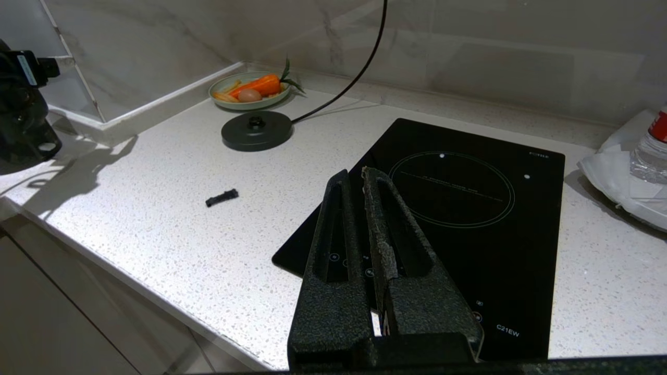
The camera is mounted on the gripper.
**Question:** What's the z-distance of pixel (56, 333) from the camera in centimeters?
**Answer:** 58.1

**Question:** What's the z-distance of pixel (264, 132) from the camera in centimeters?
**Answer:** 64.8

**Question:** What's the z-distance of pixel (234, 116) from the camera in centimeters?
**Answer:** 74.2

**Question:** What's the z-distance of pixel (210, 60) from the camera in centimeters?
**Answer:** 81.8

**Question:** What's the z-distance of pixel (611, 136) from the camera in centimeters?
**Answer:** 54.8

